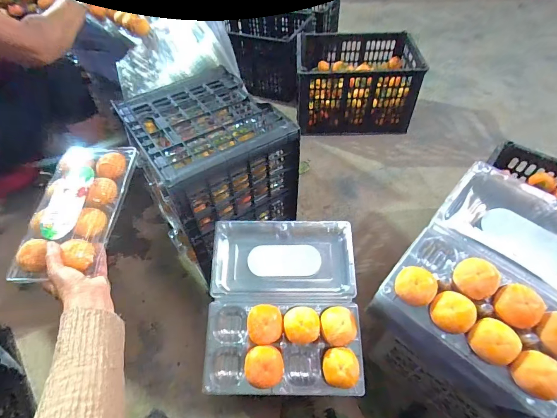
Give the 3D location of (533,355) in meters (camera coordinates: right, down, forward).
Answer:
(0.336, 0.193, 0.408)

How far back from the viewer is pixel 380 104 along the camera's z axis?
1.283m

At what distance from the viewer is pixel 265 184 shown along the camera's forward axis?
71.3 centimetres

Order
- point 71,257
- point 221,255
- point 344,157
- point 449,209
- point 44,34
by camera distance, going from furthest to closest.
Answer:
point 344,157, point 44,34, point 221,255, point 449,209, point 71,257

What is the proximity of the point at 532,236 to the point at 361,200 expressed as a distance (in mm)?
656

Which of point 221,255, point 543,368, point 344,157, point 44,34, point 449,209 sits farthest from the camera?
point 344,157

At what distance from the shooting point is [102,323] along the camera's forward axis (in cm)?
40.0

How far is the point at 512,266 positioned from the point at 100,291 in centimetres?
61.5

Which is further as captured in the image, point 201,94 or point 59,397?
point 201,94

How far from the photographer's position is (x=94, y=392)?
0.332 meters

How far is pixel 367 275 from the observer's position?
100.9 centimetres

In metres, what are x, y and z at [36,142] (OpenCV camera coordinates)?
(-0.858, -0.237, 1.097)

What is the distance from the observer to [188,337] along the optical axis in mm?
854

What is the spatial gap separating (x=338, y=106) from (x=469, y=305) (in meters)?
1.010

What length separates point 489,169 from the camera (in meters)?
0.524

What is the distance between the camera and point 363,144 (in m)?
1.342

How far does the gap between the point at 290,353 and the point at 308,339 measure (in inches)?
1.87

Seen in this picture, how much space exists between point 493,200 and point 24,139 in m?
1.385

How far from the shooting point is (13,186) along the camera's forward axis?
1.116m

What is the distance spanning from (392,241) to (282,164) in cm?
59.1

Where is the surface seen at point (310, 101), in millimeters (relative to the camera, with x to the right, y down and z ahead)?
(132, -446, 1287)

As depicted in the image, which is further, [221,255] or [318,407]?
[318,407]

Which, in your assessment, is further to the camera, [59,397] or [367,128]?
[367,128]
